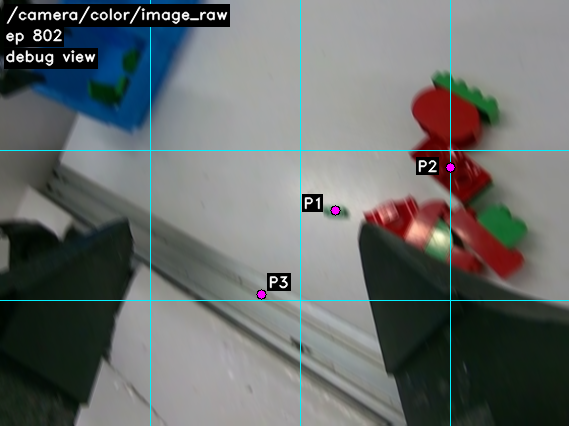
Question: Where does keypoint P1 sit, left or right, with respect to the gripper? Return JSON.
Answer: {"value": "right"}

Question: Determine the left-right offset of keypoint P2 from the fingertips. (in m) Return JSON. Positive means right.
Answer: {"right_m": 0.170}

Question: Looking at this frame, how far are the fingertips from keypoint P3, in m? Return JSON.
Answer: {"value_m": 0.335}

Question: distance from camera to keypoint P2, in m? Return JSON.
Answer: {"value_m": 0.344}

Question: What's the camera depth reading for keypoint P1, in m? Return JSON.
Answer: {"value_m": 0.428}

